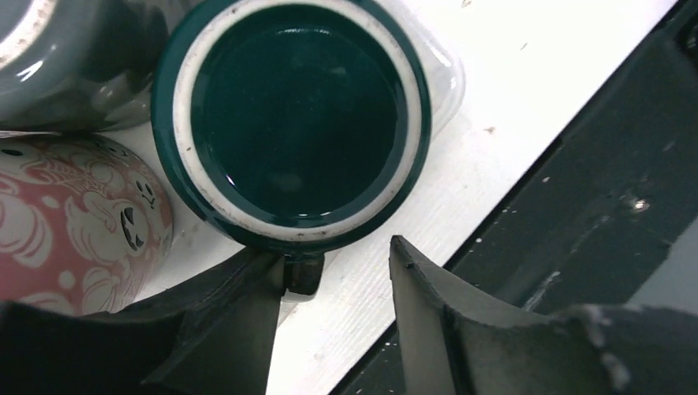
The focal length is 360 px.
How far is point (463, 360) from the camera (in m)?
0.054
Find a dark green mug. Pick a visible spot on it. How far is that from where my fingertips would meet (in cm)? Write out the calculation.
Where the fingertips would meet: at (334, 242), depth ≈ 14.9 cm
Dark green mug: at (291, 107), depth ≈ 10.9 cm
Ahead = object depth − fingertip depth = 10.9 − 14.9 = -4.0 cm
Right of the fingertips ≈ -1.2 cm
Down from the fingertips ≈ -4.6 cm
Distance = √(ahead² + right² + down²) = √((-4.0)² + (-1.2)² + (-4.6)²) = 6.2 cm
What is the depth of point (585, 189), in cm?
23.0
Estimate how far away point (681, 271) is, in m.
0.263
